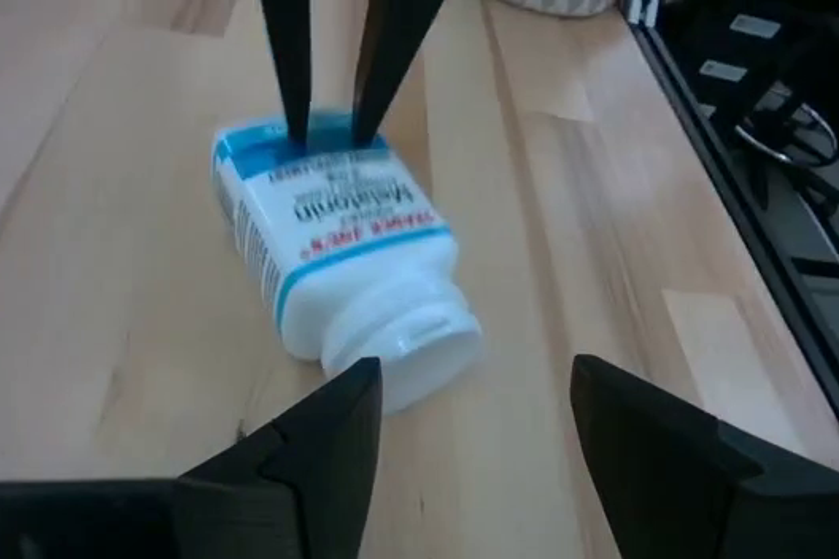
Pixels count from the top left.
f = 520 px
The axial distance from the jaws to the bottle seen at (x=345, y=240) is 2.4 cm.
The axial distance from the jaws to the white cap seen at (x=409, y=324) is 1.1 cm.
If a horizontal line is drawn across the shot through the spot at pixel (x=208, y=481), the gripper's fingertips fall above it.
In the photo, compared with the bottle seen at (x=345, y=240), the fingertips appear lower.
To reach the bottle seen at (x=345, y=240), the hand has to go left.
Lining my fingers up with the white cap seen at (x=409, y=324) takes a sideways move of 1.5 cm left.
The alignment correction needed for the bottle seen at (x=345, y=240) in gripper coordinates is 3.0 cm left and 2.5 cm up.
